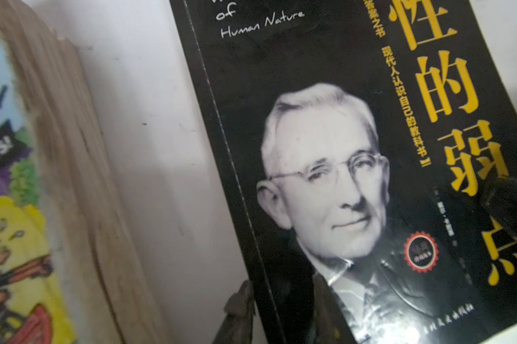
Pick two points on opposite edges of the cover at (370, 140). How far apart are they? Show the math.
Real span ≈ 15.3 cm
Opposite edges: (223, 183), (509, 101)
Span in the image = √((509 - 223)² + (183 - 101)²) = 298 px
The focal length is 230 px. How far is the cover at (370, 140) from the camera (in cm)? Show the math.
Distance from the camera = focal length · real span / span in the image = 230 · 15.3 / 298 = 11.8 cm
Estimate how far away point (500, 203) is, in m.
0.102
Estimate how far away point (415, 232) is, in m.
0.104
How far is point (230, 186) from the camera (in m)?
0.101
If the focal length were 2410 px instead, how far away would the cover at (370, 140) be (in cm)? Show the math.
Distance from the camera = focal length · real span / span in the image = 2410 · 15.3 / 298 = 123.7 cm
